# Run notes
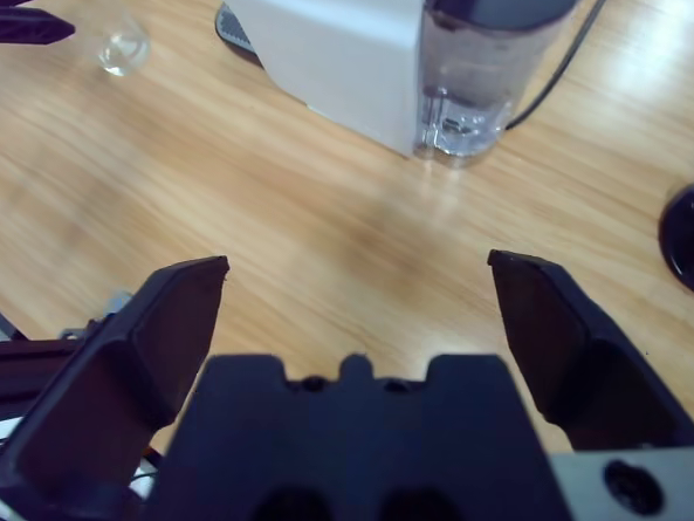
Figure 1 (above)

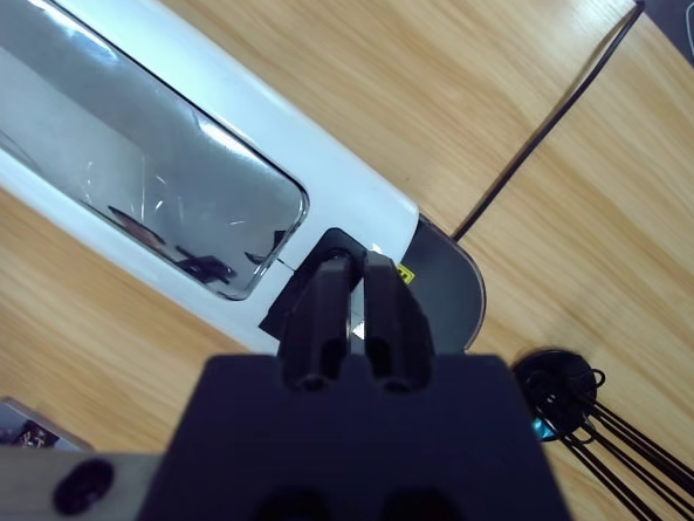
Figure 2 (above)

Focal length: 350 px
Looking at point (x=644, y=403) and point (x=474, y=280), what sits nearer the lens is point (x=474, y=280).
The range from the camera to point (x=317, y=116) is 33cm.
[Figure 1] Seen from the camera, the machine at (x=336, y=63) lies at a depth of 28cm.
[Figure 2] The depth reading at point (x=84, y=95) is 12cm.
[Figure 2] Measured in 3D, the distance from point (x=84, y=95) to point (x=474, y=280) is 18cm.
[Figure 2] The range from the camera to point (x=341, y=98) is 33cm.
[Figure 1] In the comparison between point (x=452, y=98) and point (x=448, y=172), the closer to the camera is point (x=452, y=98).
